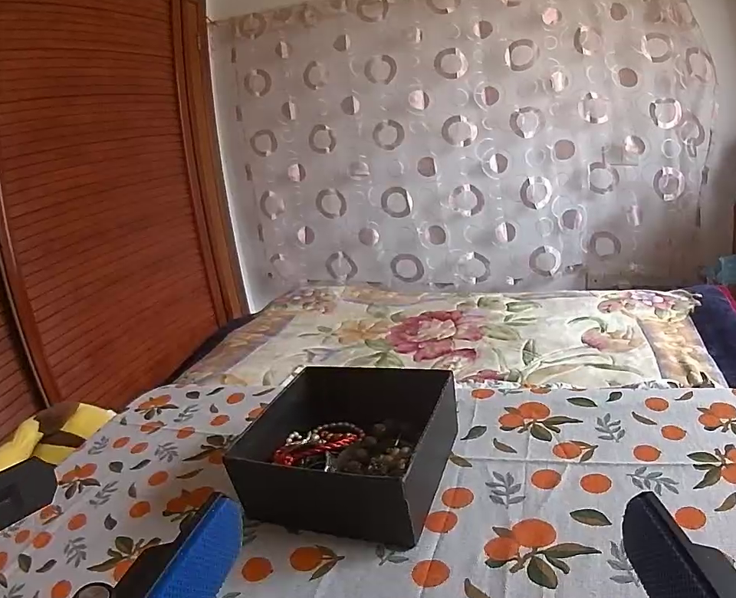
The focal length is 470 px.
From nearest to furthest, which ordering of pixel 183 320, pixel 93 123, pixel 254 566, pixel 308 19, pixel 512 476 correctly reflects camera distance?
pixel 254 566 → pixel 512 476 → pixel 93 123 → pixel 183 320 → pixel 308 19

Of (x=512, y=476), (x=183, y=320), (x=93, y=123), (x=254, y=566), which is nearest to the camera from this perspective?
(x=254, y=566)

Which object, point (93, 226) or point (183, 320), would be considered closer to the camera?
point (93, 226)

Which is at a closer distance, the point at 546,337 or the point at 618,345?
the point at 618,345

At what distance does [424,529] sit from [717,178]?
2.216m

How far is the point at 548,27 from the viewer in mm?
1741

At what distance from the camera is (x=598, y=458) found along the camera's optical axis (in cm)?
29.8

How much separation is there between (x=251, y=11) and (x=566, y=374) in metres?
2.310

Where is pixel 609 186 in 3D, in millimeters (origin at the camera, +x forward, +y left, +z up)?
(1886, -1054, 538)

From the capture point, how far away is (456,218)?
2.153 m

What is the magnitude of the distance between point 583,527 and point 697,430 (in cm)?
14.6

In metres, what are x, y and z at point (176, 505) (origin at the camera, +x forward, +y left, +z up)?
(0.327, 0.157, -0.156)

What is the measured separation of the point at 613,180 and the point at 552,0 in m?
0.889

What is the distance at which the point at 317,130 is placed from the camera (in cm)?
220.5

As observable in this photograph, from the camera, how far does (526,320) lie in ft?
4.049

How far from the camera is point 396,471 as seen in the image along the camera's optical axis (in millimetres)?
301

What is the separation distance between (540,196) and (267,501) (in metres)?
2.009

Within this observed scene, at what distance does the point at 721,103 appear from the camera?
1.569m

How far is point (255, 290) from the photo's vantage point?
2554 millimetres

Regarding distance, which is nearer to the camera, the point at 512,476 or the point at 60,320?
the point at 512,476

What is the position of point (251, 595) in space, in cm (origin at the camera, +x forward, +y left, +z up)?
(23.5, 7.6, -17.1)

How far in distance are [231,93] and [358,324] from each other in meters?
1.606

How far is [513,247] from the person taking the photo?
83.39 inches
